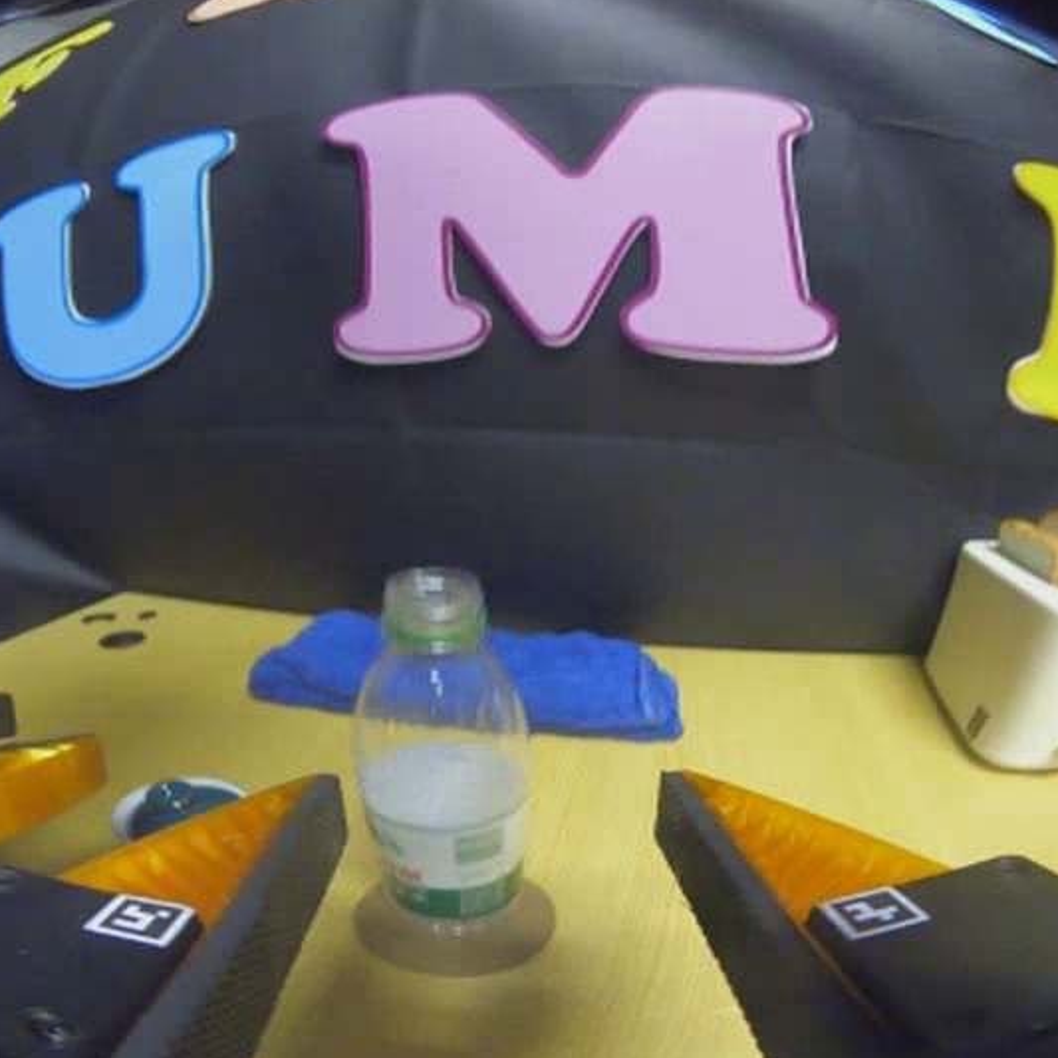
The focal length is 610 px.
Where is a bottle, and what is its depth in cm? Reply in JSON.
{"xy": [435, 715], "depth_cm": 18.5}
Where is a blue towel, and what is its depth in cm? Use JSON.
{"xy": [594, 685], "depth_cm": 49.6}
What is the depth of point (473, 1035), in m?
0.191
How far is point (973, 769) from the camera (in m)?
0.355
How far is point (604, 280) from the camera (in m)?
0.392
